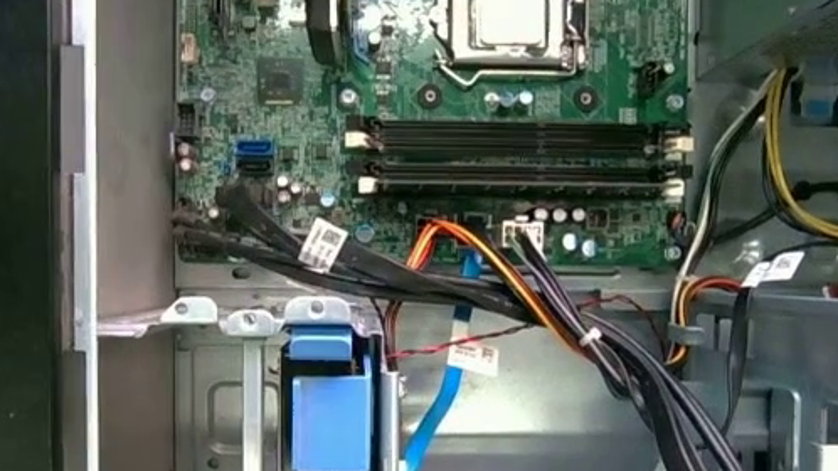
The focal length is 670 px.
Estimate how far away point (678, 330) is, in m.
0.299
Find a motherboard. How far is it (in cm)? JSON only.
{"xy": [409, 52], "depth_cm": 31.5}
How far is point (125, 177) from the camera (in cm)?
25.5
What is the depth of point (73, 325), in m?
0.167
